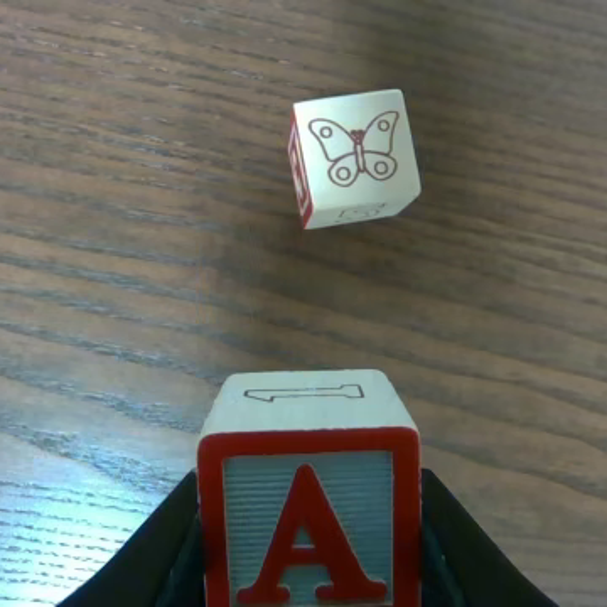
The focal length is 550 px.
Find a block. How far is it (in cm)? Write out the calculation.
Position in the image: (309, 440)
Endpoints: (199, 488), (418, 488)
Size in the image = 418 - 199 = 219 px
Real size: about 3.0 cm
Distance from the camera = focal length * real size / size in the image = 550 * 3.0 / 219 = 7.5 cm
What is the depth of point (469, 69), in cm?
18.4
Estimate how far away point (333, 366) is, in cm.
17.3
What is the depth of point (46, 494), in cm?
16.1
